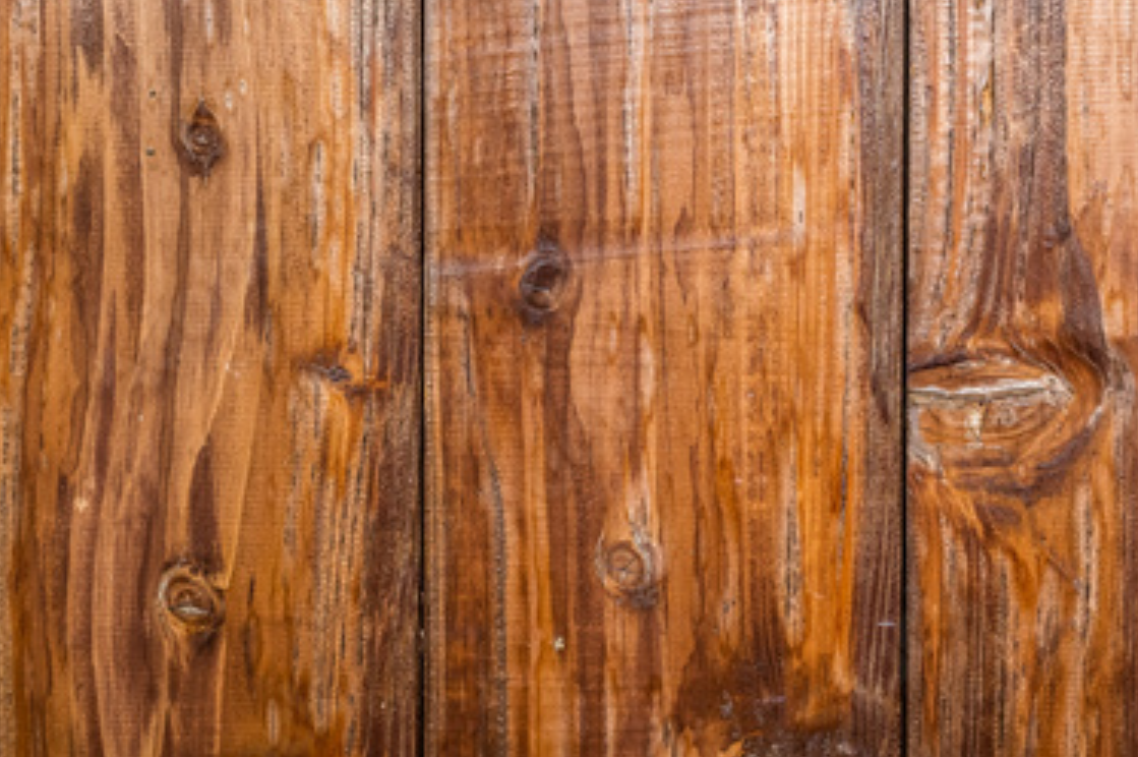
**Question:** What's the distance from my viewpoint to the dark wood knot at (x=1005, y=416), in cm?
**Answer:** Approximately 37 cm.

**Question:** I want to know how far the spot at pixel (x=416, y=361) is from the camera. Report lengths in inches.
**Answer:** Close to 15 in.

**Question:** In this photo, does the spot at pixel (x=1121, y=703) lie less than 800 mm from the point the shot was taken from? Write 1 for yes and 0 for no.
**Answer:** 1

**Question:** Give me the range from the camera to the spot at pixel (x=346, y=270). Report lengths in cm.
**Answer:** I'd estimate 38 cm.

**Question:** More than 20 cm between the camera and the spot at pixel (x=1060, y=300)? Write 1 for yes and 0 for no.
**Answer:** 1

